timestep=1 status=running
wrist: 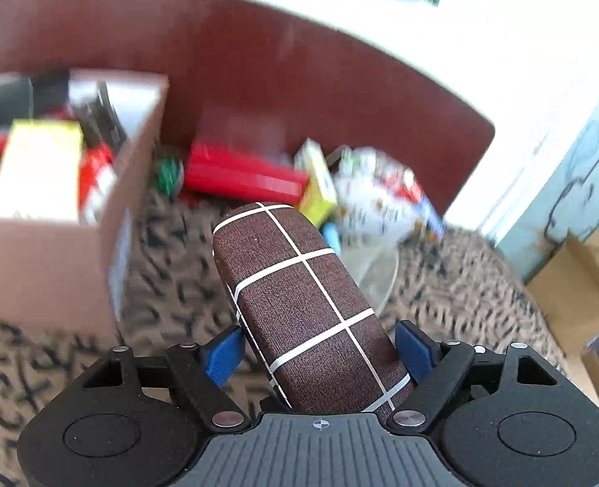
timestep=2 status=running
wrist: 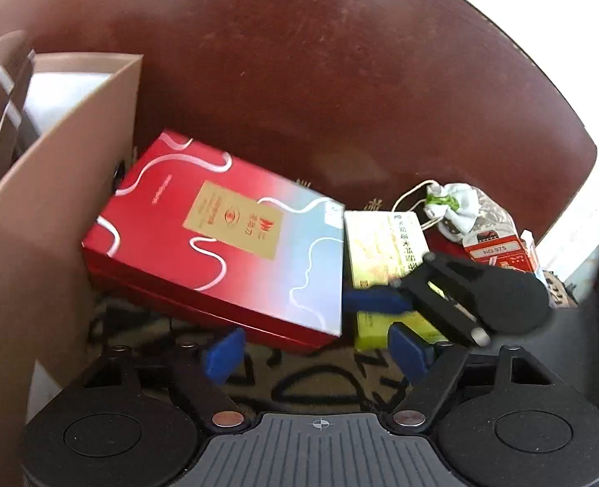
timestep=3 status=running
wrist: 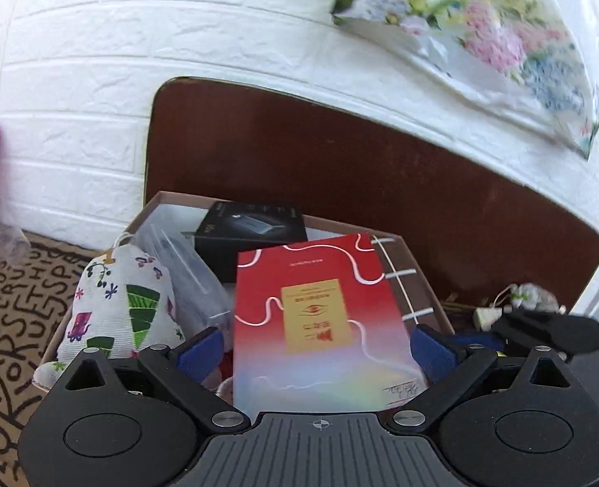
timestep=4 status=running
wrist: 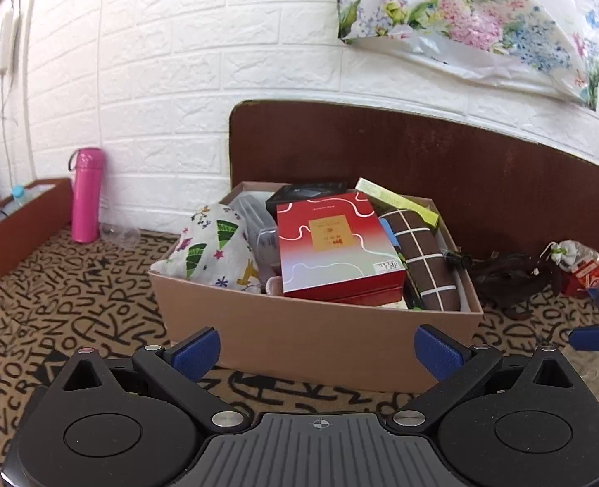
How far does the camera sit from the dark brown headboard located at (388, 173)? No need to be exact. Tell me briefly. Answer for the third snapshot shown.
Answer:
Its depth is about 357 millimeters.
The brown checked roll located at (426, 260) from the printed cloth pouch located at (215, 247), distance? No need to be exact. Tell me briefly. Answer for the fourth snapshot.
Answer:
I'd say 210 millimeters.
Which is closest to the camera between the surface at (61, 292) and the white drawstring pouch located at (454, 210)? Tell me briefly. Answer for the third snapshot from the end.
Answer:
The surface at (61, 292) is the nearer one.
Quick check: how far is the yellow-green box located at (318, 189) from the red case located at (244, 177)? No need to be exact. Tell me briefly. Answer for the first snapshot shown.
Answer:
Close to 84 millimeters.
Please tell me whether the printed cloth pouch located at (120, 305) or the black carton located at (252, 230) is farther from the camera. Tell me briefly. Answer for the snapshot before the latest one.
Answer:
The black carton, by depth.
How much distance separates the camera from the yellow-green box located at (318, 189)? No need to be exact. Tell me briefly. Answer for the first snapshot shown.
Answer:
The yellow-green box located at (318, 189) sits about 344 millimeters away.
